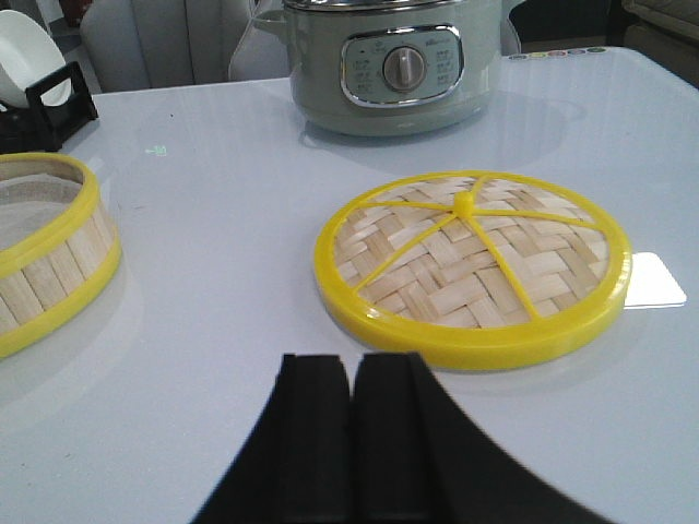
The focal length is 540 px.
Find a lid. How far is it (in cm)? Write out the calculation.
Position in the image: (476, 270)
Endpoints: (316, 270), (629, 270)
Size in the image = 629 - 316 = 313 px
Real size ~ 20.5 cm
Distance from the camera = focal length * real size / size in the image = 540 * 20.5 / 313 = 35.4 cm
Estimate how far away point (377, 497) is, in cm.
7.7
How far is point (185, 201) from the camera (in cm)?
53.3
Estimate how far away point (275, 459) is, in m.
0.081
